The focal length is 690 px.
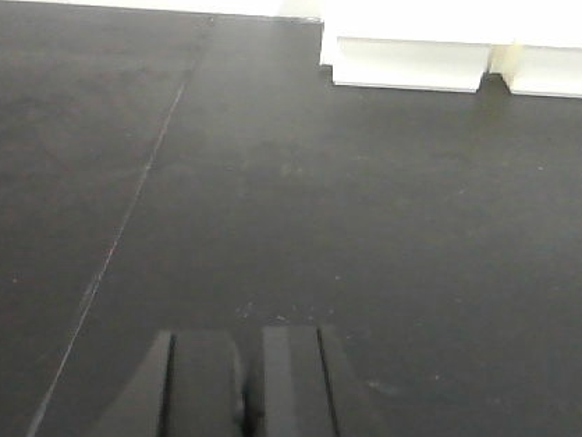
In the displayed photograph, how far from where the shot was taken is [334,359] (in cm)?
10.2

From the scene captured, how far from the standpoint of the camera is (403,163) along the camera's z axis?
498 mm

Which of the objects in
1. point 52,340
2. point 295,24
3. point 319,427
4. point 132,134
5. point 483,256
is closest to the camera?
point 319,427

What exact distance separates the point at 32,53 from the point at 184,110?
193mm

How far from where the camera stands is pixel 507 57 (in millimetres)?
630

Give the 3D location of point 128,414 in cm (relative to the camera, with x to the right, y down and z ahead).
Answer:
(-2.1, 2.5, 8.8)

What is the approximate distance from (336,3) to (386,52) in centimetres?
6.0

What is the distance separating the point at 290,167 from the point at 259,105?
112 millimetres

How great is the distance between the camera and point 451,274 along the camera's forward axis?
39.3 centimetres

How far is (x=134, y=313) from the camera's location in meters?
0.346

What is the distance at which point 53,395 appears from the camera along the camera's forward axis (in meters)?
0.296

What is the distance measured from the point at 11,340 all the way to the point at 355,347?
0.164 metres

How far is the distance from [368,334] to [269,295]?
5.6 cm

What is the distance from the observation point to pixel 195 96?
58.6 cm

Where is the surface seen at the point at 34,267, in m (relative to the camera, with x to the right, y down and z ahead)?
(-0.140, 0.027, 0.370)

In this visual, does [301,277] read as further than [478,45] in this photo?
No

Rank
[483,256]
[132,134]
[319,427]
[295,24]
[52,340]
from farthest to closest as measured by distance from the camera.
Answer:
[295,24] > [132,134] > [483,256] > [52,340] > [319,427]

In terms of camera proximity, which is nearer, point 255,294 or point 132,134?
point 255,294

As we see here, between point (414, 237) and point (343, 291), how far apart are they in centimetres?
7.1

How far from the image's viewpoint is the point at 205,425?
8.9cm

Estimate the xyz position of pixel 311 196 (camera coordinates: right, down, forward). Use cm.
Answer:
(1.3, -1.4, 45.3)

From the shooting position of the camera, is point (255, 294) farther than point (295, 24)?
No

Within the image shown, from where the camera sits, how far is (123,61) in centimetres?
64.4
